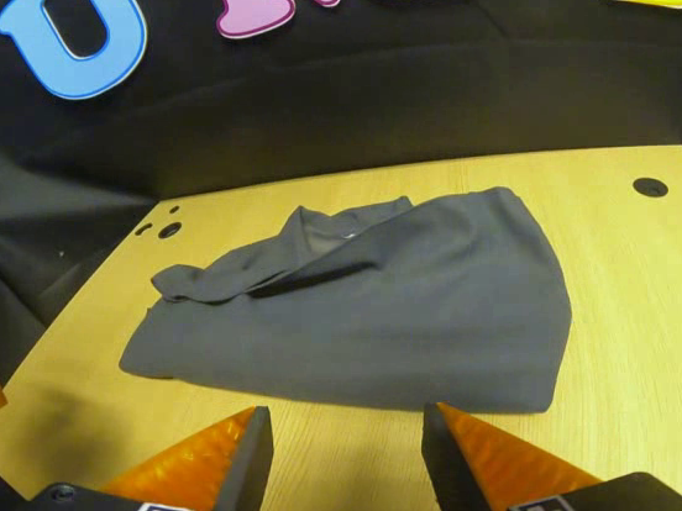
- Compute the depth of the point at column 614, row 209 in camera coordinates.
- about 16.3 inches
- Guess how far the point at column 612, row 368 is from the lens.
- about 10.3 inches
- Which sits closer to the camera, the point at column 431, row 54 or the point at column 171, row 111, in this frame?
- the point at column 431, row 54
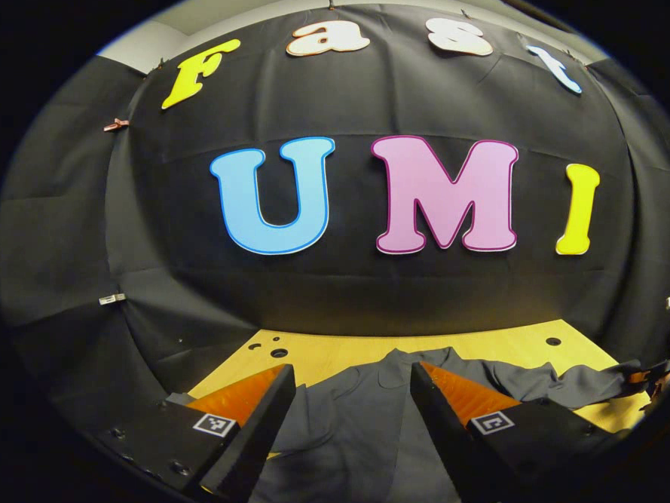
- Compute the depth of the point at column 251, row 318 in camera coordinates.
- about 28.6 inches
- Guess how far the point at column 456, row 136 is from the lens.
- about 17.8 inches
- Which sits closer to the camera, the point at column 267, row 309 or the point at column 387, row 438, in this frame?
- the point at column 387, row 438
